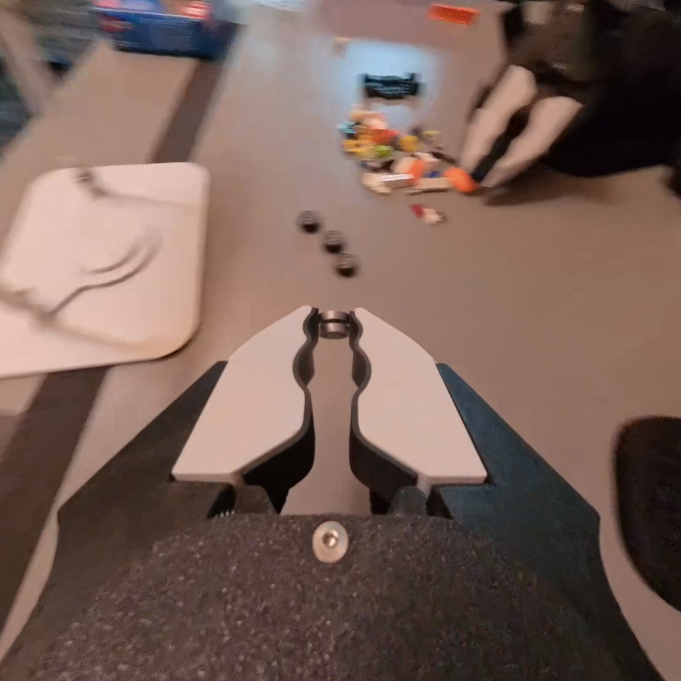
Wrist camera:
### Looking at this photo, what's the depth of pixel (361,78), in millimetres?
about 408 mm

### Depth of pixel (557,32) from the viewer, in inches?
about 10.2 in

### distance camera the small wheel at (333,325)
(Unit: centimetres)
about 13.4 cm

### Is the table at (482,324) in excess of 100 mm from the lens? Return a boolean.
true

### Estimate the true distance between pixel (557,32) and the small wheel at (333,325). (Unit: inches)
about 13.7 in

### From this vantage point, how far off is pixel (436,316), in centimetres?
about 27.0 cm

